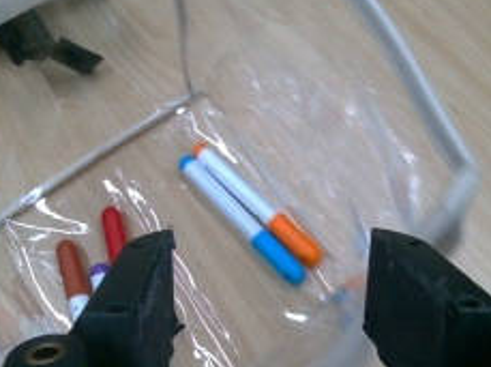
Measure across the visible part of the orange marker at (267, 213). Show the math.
Real size ≈ 13.4 cm
Edge pixels: (195, 145), (319, 261)
Size in pixels = √((319 - 195)² + (261 - 145)²) = 170 px
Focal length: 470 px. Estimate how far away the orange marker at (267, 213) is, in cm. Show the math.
Depth = focal length × real size / size in pixels = 470 × 13.4 / 170 = 37.0 cm
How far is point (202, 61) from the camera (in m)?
0.419
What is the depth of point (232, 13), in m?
0.437
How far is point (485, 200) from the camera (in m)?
0.368
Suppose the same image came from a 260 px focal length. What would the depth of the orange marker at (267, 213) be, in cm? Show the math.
Depth = focal length × real size / size in pixels = 260 × 13.4 / 170 = 20.5 cm
